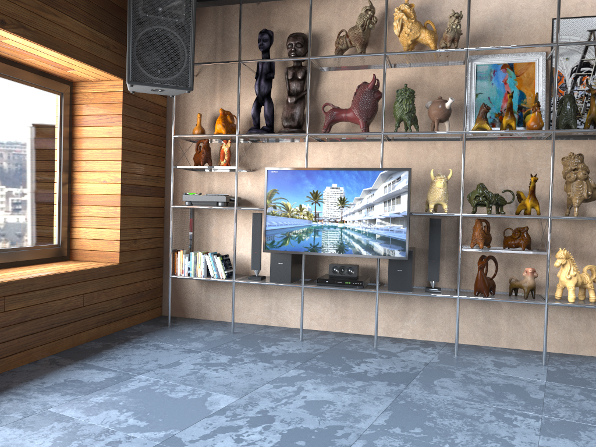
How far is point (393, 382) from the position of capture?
3.01 metres

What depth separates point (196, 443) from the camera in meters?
2.17

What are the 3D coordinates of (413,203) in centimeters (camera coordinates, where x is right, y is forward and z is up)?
(90, 403, 15)

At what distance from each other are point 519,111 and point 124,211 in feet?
10.1

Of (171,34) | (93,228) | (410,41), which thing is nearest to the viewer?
(171,34)

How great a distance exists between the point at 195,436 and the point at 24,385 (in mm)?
1171

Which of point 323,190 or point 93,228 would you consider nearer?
point 323,190

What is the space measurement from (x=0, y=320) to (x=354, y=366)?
212 cm

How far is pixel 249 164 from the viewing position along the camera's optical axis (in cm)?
440

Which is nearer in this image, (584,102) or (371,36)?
(584,102)

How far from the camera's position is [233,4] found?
158 inches

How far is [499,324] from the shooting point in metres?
3.87

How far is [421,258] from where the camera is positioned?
4025mm

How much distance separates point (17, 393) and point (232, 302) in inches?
66.8

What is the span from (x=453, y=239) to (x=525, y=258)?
0.53m

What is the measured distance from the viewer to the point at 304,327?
429 cm

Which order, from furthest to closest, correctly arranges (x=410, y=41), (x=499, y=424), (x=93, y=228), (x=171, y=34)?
(x=93, y=228)
(x=410, y=41)
(x=171, y=34)
(x=499, y=424)

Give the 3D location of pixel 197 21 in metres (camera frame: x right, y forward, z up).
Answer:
(-0.88, 4.52, 1.76)

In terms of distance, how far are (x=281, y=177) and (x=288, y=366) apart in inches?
53.6

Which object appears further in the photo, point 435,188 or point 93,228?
point 93,228

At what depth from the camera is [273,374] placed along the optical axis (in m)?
3.09

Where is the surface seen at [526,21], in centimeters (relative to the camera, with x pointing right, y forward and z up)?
(168, 379, 148)

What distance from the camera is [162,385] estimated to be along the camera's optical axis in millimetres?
2857
